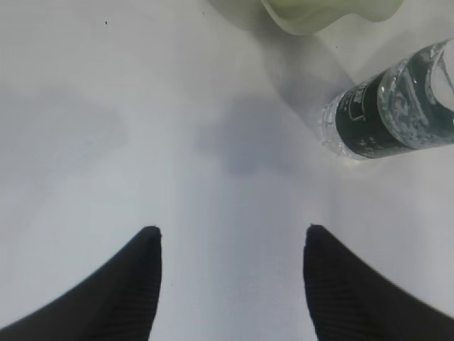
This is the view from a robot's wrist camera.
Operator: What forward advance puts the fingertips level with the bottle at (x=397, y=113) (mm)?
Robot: Approximately 91 millimeters.
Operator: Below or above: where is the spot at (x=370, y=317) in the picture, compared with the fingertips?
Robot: Below.
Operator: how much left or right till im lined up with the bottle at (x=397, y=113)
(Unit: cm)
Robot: Right by 9.2 centimeters.
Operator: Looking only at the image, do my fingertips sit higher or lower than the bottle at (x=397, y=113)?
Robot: Lower.
